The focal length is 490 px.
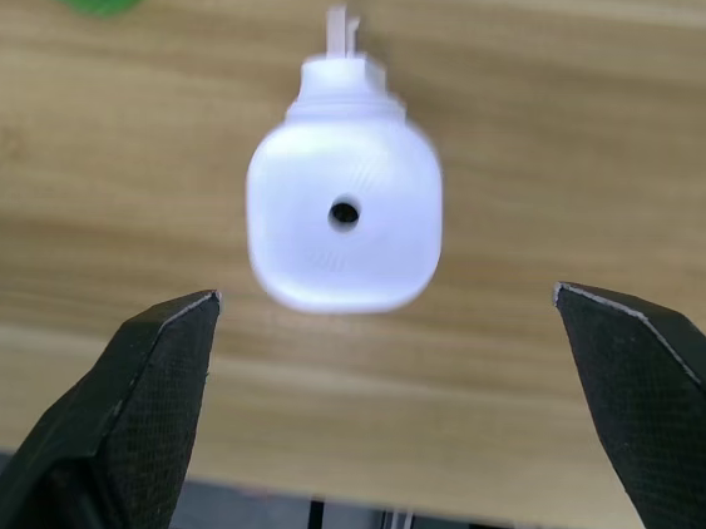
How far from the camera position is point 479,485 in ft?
0.669

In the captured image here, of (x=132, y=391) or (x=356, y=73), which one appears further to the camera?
(x=356, y=73)

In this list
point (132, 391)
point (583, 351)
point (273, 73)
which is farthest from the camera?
point (273, 73)

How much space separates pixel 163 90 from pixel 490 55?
11.4 cm

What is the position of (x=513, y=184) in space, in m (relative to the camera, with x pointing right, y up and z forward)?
(0.056, 0.028, 0.171)

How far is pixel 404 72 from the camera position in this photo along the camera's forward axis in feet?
0.539

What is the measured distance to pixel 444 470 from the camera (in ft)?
0.667

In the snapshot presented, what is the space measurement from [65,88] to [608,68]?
0.621 feet

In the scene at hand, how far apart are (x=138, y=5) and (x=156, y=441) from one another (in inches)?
6.09

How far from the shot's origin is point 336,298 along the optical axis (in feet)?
0.440

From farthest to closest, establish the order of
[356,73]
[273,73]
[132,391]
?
[273,73]
[356,73]
[132,391]

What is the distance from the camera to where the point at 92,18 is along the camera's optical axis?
6.50 inches

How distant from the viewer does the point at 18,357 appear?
0.200 metres

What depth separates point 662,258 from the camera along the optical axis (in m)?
0.175

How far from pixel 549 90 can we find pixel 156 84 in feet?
0.448

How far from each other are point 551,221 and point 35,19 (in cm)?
19.5

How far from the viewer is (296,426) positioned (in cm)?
20.2

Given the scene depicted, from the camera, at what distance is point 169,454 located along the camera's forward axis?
0.246 feet

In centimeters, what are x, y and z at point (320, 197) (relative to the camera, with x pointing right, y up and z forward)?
(-0.8, 1.8, 12.9)

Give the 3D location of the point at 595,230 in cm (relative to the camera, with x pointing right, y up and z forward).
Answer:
(8.6, 1.2, 17.3)

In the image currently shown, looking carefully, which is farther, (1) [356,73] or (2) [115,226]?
(2) [115,226]

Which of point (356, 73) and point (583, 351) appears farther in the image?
point (356, 73)

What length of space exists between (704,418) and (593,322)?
0.094 feet
